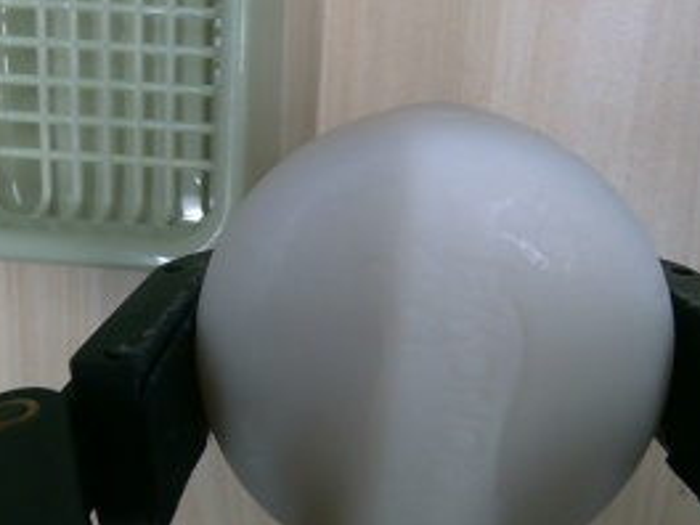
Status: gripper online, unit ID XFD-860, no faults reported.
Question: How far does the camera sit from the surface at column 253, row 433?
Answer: 7.7 cm

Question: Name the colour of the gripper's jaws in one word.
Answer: Black

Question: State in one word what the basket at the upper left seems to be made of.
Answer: Plastic

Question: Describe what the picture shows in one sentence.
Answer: A black gripper holds a smooth, pale round object above a light wood-grain surface, with a pale green slatted basket at the upper left.

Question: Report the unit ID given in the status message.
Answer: XFD-860

